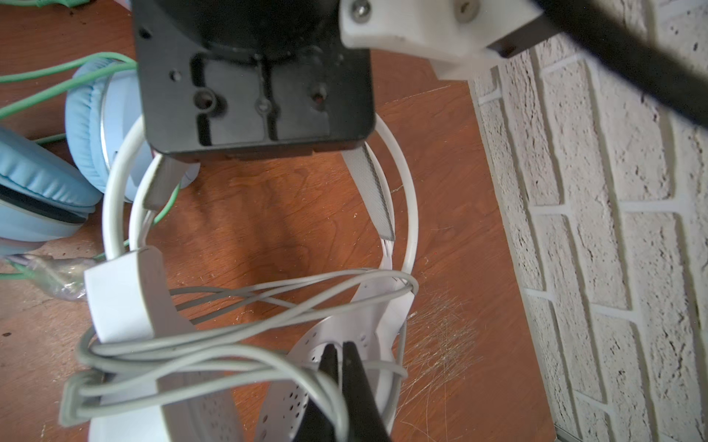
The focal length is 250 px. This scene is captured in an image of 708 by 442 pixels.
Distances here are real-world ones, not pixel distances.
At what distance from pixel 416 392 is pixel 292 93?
0.363 m

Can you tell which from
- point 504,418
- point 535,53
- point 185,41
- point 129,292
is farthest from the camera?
point 504,418

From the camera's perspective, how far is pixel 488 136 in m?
0.394

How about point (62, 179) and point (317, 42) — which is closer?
point (317, 42)

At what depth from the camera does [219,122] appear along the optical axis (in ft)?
0.236

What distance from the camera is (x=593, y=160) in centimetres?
30.3

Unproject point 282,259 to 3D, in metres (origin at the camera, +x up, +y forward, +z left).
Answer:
(-0.041, 0.252, 0.058)

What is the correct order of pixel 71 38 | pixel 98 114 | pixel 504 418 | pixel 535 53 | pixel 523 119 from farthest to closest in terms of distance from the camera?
pixel 504 418 > pixel 523 119 > pixel 535 53 > pixel 71 38 > pixel 98 114

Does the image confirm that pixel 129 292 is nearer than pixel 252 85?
No

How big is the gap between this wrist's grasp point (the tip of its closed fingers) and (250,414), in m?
0.211

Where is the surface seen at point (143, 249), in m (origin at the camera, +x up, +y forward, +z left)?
(-0.013, 0.104, 0.082)

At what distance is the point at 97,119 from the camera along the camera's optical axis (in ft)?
0.441

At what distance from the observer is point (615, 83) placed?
26.6 cm

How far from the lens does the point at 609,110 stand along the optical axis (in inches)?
10.91

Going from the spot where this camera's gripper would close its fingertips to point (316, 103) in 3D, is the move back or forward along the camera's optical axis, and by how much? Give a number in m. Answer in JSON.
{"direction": "back", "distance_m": 0.019}

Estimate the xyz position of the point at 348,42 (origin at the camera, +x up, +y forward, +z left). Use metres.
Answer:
(0.047, 0.072, -0.003)

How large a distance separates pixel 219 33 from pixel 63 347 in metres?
0.257

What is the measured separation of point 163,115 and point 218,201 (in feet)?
0.566

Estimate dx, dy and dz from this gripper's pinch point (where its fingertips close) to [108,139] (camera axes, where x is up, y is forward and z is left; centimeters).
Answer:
(9.0, 4.2, 12.5)

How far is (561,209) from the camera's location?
34.8 centimetres

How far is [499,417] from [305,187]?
43.9 centimetres

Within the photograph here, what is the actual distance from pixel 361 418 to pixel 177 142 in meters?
0.084

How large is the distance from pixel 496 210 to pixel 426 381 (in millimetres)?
252

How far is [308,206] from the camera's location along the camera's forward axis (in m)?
0.262

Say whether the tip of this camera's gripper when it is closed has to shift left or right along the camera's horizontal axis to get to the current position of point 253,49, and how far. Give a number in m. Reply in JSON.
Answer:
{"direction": "left", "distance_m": 0.023}

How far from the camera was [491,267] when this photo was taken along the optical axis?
373 mm

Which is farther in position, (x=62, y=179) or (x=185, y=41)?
(x=62, y=179)
